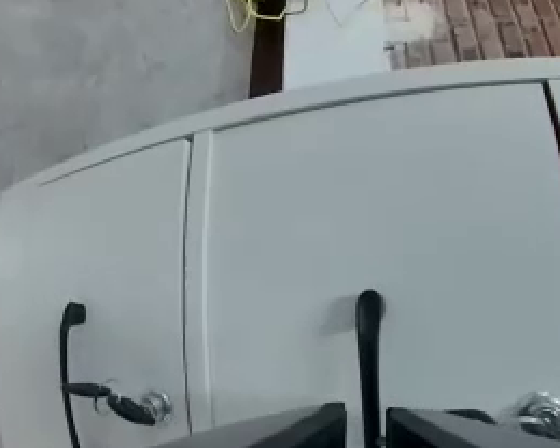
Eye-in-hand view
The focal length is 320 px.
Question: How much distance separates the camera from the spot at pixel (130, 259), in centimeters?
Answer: 19.7 centimeters

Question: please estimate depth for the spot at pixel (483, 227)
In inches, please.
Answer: 4.6 inches

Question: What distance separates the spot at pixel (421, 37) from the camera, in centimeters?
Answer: 73.0 centimeters

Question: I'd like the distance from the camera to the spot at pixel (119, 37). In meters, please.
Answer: 0.470 meters

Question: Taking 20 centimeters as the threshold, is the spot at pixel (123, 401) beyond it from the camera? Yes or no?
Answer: no

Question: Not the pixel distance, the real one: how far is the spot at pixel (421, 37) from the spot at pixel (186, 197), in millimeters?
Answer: 820 millimeters

